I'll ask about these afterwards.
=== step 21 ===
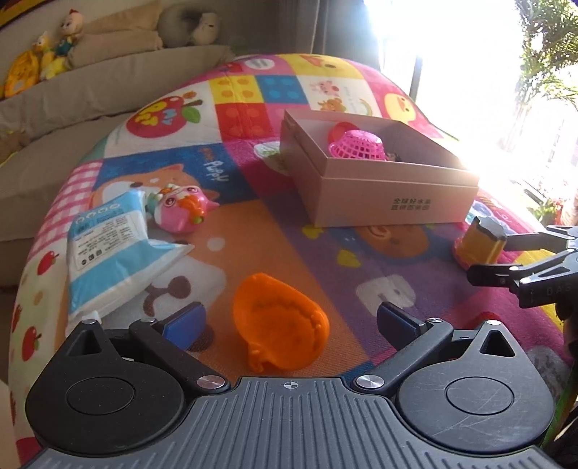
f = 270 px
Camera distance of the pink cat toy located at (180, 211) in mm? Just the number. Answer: 205
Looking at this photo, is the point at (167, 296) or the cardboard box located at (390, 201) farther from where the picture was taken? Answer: cardboard box located at (390, 201)
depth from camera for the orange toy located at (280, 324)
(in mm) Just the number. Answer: 128
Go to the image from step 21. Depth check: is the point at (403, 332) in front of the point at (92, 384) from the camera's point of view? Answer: no
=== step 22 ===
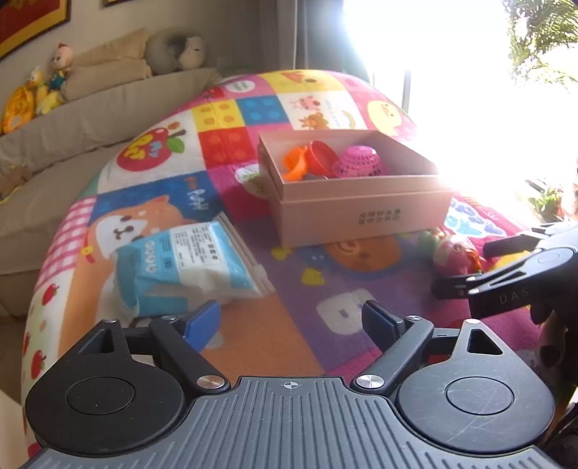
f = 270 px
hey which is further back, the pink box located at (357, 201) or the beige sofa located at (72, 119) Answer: beige sofa
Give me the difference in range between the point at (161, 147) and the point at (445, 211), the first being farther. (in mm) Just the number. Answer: 160
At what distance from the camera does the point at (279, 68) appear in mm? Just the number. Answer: 873
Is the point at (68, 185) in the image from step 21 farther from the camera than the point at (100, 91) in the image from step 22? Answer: no
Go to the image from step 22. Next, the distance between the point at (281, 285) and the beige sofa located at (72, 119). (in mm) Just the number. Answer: 1332
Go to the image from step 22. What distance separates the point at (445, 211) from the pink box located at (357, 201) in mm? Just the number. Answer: 126
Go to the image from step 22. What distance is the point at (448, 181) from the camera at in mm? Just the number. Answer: 257
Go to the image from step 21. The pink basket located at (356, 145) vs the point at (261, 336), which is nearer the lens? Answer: point at (261, 336)
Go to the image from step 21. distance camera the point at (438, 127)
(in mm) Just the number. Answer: 667
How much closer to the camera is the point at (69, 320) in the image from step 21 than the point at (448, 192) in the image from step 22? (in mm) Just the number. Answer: 143
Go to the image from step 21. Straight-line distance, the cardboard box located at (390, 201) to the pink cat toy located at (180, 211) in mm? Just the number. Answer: 188
